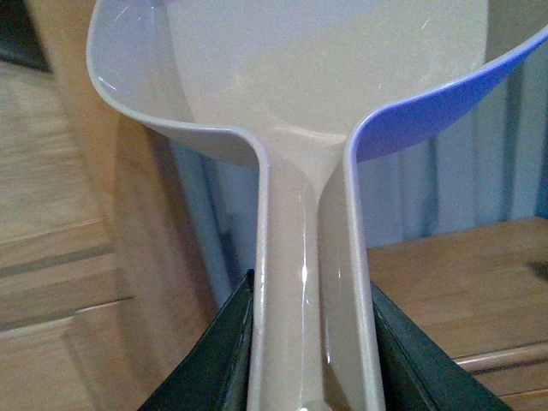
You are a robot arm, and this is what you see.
I want to know how far the surface at (441, 103) is from the camera. Answer: 3.8 inches
When you look at this photo, can you tell me which of the two, the surface at (260, 378) or the surface at (26, 152), is positioned farther away from the camera that took it? Answer: the surface at (26, 152)
What's the distance between the surface at (434, 385) and the surface at (26, 152)? Answer: 11.7 inches
